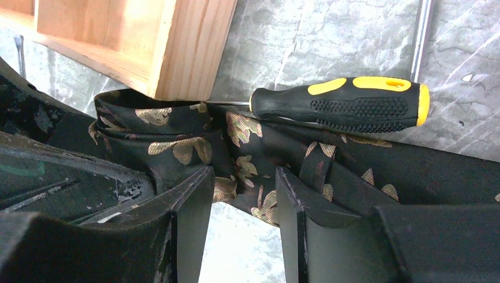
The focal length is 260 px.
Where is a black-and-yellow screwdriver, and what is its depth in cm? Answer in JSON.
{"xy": [361, 104], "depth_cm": 10.8}
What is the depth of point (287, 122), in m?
0.14
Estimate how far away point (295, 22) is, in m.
0.14
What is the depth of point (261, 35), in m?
0.15
